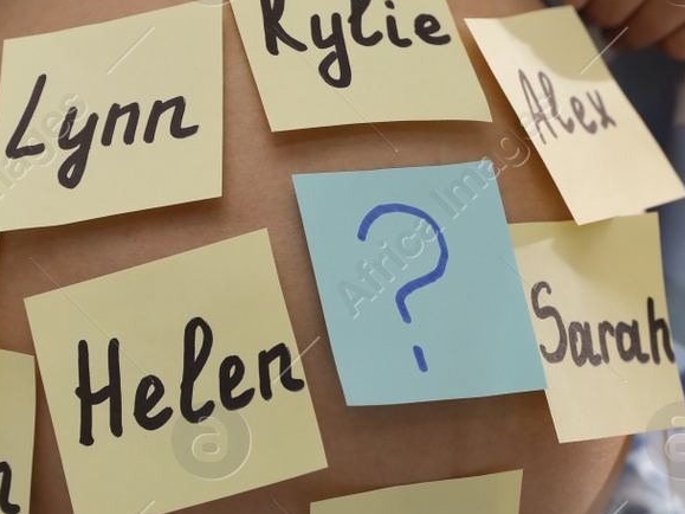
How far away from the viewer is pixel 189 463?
1.75ft

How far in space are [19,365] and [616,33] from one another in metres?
0.35

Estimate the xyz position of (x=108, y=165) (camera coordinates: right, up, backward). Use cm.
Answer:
(-9, 4, -55)

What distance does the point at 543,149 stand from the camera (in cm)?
59

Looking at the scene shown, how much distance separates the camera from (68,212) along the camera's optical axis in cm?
54

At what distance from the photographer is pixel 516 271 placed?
1.86ft

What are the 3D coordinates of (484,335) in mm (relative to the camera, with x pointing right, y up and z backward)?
(57, -32, -554)

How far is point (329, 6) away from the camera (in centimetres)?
58

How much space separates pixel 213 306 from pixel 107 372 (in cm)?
5

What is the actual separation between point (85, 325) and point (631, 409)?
23 cm

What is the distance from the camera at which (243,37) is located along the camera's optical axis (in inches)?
22.3

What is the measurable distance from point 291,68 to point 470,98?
3.1 inches

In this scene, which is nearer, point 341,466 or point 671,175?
point 341,466

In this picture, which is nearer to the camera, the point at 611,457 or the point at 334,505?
the point at 334,505

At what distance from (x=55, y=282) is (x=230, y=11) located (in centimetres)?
13

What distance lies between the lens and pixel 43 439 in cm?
55

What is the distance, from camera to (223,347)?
21.2 inches

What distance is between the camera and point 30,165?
0.55 meters

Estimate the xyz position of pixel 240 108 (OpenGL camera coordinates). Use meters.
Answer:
(-0.04, 0.06, -0.56)

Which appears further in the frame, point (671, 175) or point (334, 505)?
point (671, 175)

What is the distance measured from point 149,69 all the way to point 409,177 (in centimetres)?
11
